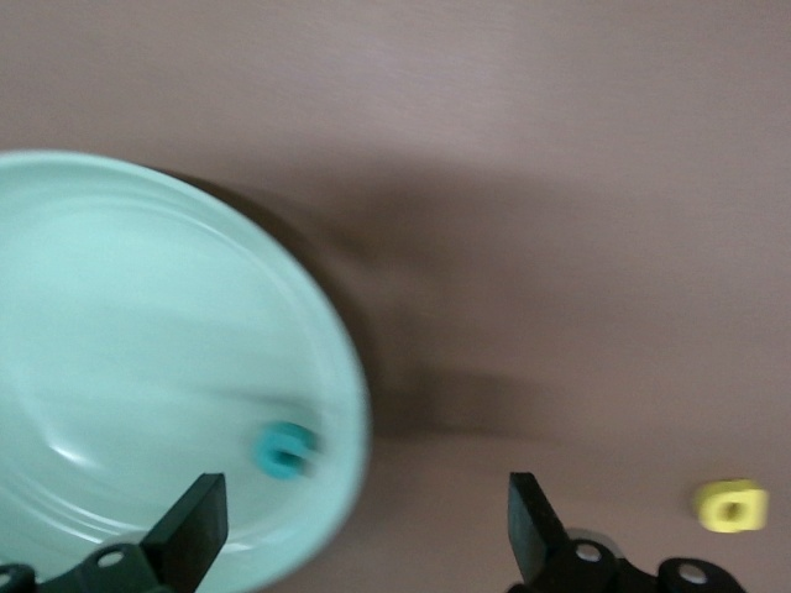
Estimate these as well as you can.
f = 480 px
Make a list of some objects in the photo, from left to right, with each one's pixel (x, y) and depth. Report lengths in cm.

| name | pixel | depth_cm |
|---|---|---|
| light green plate | [155, 337] | 19.7 |
| teal foam piece | [284, 450] | 21.0 |
| yellow foam piece | [737, 505] | 22.3 |

